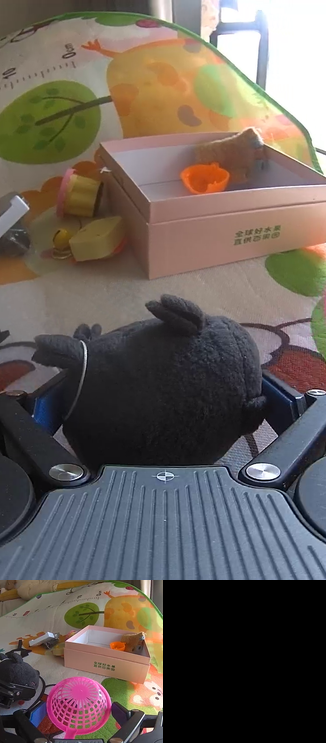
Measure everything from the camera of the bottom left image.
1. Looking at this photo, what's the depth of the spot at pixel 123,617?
48.0 centimeters
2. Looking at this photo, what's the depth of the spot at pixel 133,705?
21.9 centimeters
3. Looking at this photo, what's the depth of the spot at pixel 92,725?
11.6 centimeters
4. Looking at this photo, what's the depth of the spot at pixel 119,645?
41.1 centimeters
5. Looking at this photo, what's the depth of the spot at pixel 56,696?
12.9 centimeters
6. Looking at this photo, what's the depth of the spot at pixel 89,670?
30.3 centimeters
